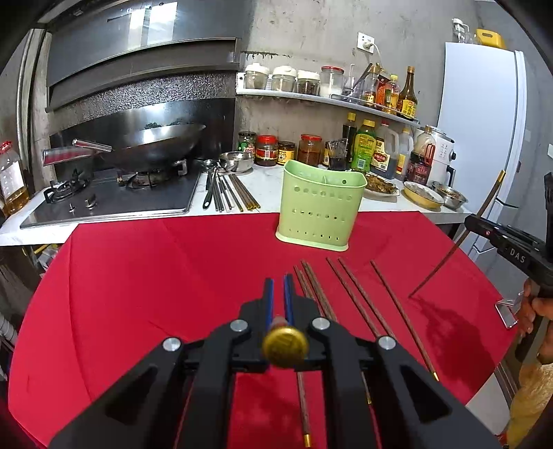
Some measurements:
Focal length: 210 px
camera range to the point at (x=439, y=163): 0.742 m.
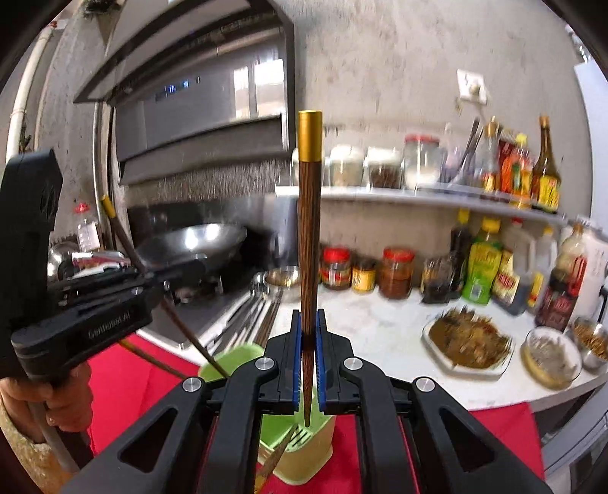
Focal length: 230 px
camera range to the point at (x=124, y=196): 0.915 m.
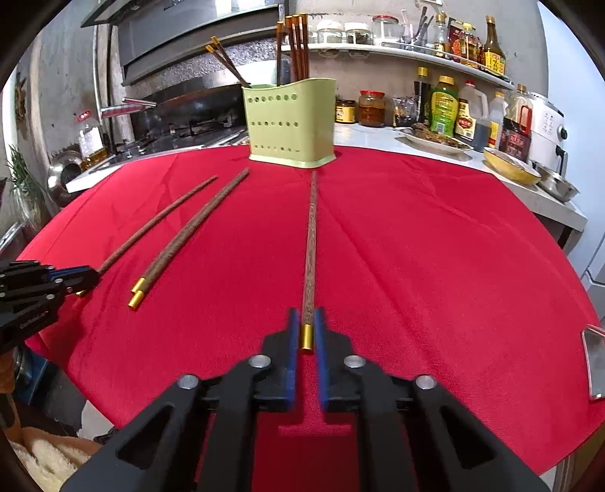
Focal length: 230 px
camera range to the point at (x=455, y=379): 0.098 m.
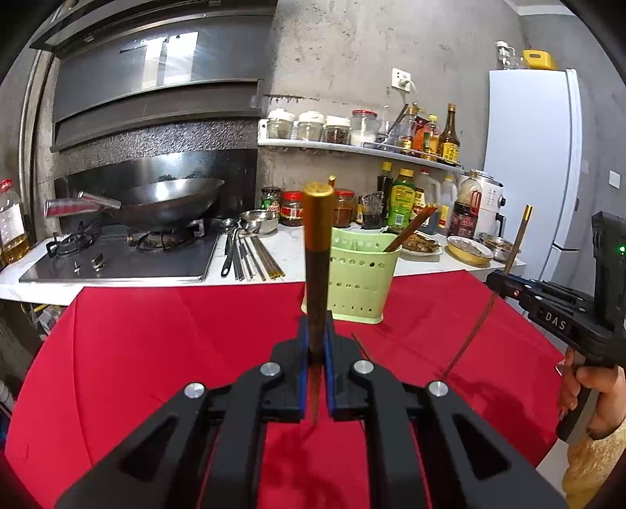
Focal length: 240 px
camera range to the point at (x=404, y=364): 0.308 m.
